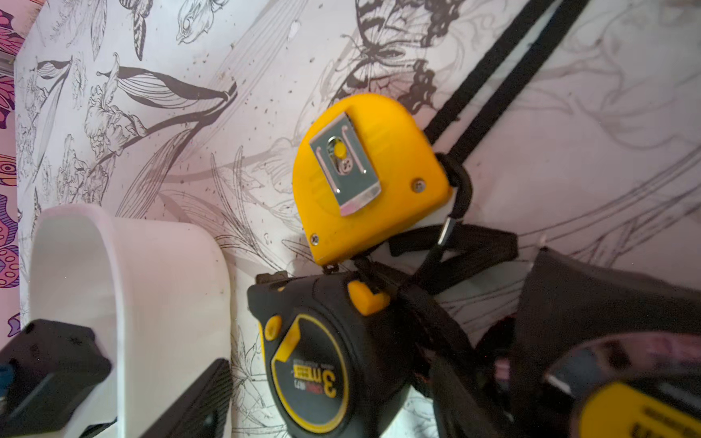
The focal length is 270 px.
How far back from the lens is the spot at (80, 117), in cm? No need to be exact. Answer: Approx. 31 centimeters
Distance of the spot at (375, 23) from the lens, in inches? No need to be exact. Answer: Approx. 5 inches
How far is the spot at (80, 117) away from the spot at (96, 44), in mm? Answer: Approx. 85 millimeters
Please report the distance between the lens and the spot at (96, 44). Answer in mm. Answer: Approx. 286 millimeters
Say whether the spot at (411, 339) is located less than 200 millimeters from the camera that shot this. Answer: Yes
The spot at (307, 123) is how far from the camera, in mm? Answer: Approx. 143 millimeters
